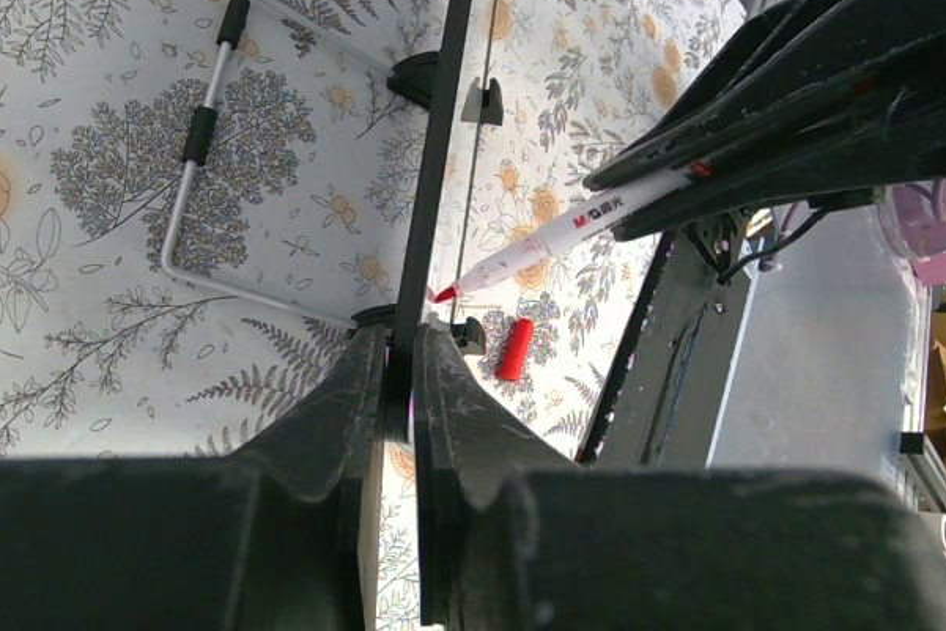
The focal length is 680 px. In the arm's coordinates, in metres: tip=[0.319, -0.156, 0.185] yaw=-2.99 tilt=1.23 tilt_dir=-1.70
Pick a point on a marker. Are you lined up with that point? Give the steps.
Marker: at (611, 206)
Spot straight below the gripper: (155, 389)
Error right in the image ≈ 0.064 m
Error up in the image ≈ 0.044 m
Image right, in the arm's axes = (cos(yaw), sin(yaw)) = (cos(-2.99), sin(-2.99)) = (-0.989, -0.151)
Image up, in the arm's axes = (-sin(yaw), cos(yaw)) = (0.151, -0.989)
Move = error right × image right + error up × image up = 0.064 × (-0.989, -0.151) + 0.044 × (0.151, -0.989) = (-0.057, -0.053) m
Target = tip + move = (0.319, -0.156) + (-0.057, -0.053) = (0.262, -0.209) m
Length of the move = √((-0.057)² + (-0.053)²) = 0.078 m
Lined up (within 0.02 m)? 0.078 ≥ 0.02, so no
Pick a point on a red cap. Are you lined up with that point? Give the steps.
Red cap: at (523, 331)
Spot straight below the gripper: (155, 389)
Error right in the image ≈ 0.217 m
Error up in the image ≈ 0.046 m
Image right, in the arm's axes = (cos(yaw), sin(yaw)) = (cos(-2.99), sin(-2.99)) = (-0.989, -0.151)
Image up, in the arm's axes = (-sin(yaw), cos(yaw)) = (0.151, -0.989)
Move = error right × image right + error up × image up = 0.217 × (-0.989, -0.151) + 0.046 × (0.151, -0.989) = (-0.208, -0.078) m
Target = tip + move = (0.319, -0.156) + (-0.208, -0.078) = (0.111, -0.234) m
Length of the move = √((-0.208)² + (-0.078)²) = 0.222 m
Lined up (within 0.02 m)? 0.222 ≥ 0.02, so no
